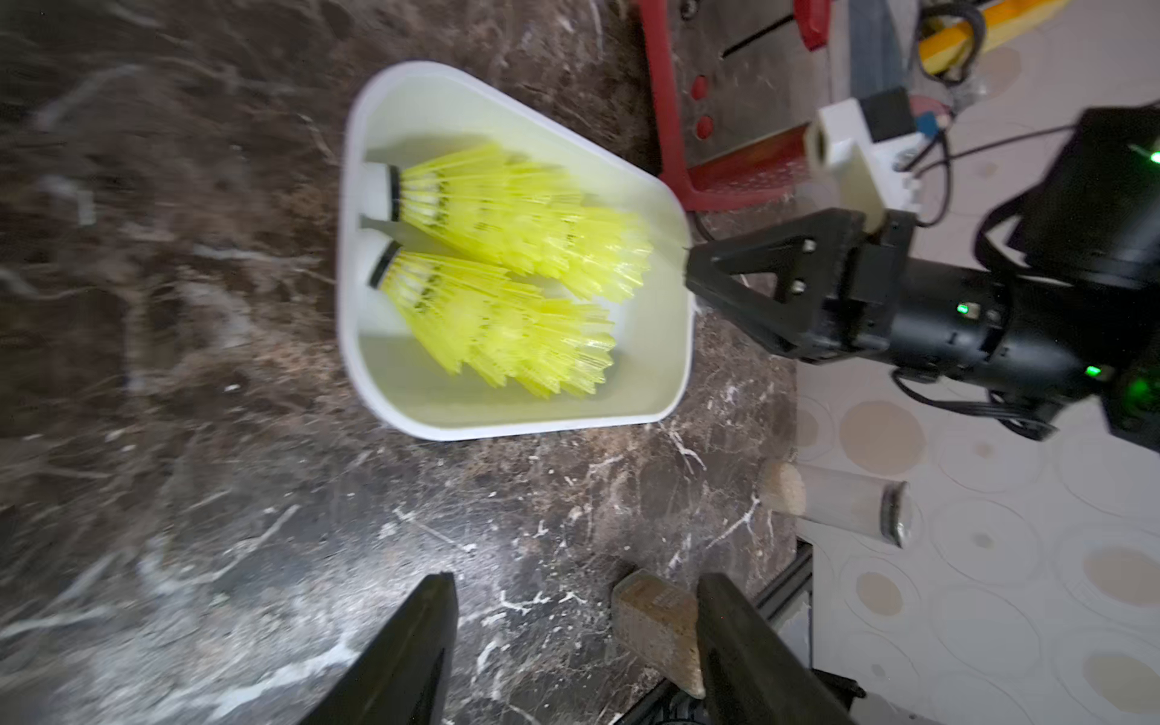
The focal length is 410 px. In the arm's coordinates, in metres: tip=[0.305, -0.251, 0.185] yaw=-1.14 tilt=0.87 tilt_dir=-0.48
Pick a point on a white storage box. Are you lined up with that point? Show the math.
White storage box: at (425, 112)
Going straight down, the gripper lands at: (358, 466)
Error right in the image ~ 0.016 m
Error up in the image ~ 0.169 m
Image right, in the arm's axes = (cos(yaw), sin(yaw)) = (cos(-1.14), sin(-1.14)) = (0.418, -0.909)
Image up, in the arm's axes = (-sin(yaw), cos(yaw)) = (0.909, 0.418)
Move = error right * image right + error up * image up = 0.016 * (0.418, -0.909) + 0.169 * (0.909, 0.418) = (0.160, 0.056) m
Target = tip + move = (0.305, -0.251) + (0.160, 0.056) = (0.465, -0.195) m
Distance to move = sqrt(0.160**2 + 0.056**2) = 0.170 m
Lined up (within 0.02 m)? 0.170 >= 0.02, so no
